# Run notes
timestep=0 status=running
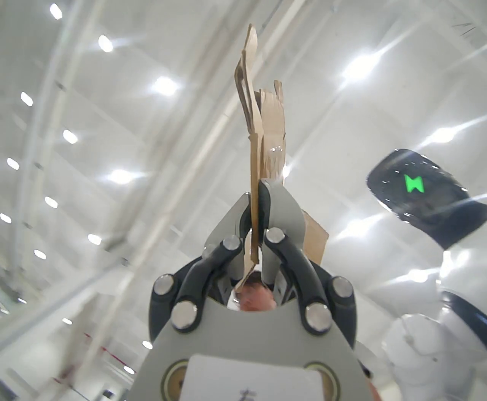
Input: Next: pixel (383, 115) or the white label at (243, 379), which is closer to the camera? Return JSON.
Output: {"result": "white label at (243, 379)"}
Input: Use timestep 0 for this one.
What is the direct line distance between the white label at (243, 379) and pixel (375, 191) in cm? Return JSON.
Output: {"result_cm": 57}
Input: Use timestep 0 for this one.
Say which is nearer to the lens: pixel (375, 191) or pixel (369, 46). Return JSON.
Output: {"result": "pixel (375, 191)"}
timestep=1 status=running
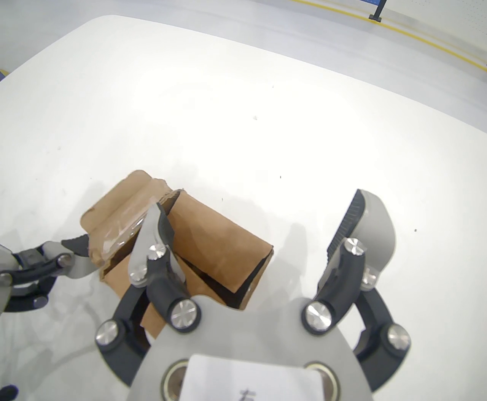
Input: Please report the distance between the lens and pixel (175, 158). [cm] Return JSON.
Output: {"result_cm": 24}
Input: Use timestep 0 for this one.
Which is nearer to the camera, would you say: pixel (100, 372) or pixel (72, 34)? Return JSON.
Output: {"result": "pixel (72, 34)"}
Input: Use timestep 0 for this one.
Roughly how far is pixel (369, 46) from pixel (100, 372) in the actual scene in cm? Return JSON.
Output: {"result_cm": 1081}
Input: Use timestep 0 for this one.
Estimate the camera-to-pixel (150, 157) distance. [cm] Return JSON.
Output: {"result_cm": 428}
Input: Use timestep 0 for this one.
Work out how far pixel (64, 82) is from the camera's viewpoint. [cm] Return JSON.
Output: {"result_cm": 317}
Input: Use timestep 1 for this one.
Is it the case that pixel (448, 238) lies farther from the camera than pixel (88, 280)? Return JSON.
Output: {"result": true}
